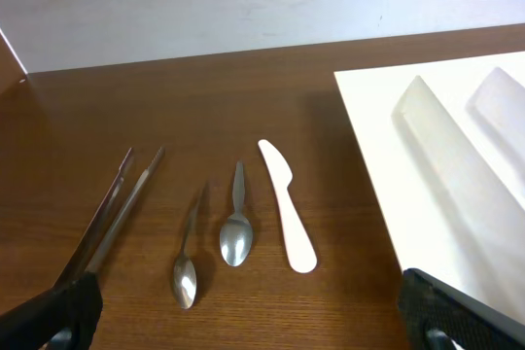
- the white plastic knife @ column 299, row 248 from gripper fingertips: 17.7 cm
- gripper tip distance to the spoon @ column 236, row 231: 17.7 cm
